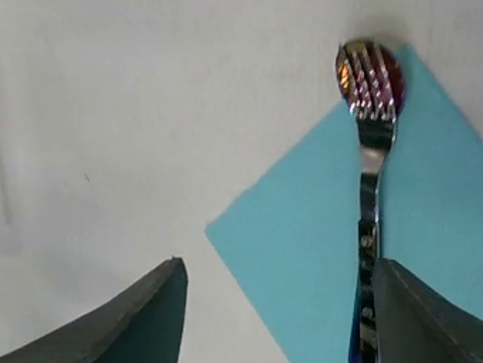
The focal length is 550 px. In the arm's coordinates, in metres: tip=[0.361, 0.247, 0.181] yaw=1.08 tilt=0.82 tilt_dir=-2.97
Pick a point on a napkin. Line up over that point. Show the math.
Napkin: pixel (459, 226)
Going straight down, the gripper lands at: (467, 169)
Offset right in the picture ~ -0.001 m
Offset up in the picture ~ -0.031 m
Picture right, in the arm's axes = (cos(yaw), sin(yaw)) = (cos(1.08), sin(1.08)) = (0.471, 0.882)
Picture up, in the arm's axes = (-sin(yaw), cos(yaw)) = (-0.882, 0.471)
Move = offset right * picture right + offset up * picture up = -0.001 * (0.471, 0.882) + (-0.031) * (-0.882, 0.471) = (0.027, -0.015) m
New position = tip + move = (0.361, 0.247) + (0.027, -0.015) = (0.388, 0.232) m
Length of the move = sqrt(0.027**2 + (-0.015)**2) = 0.031 m
Lined up before the move (within 0.02 m)? 0.031 >= 0.02, so no
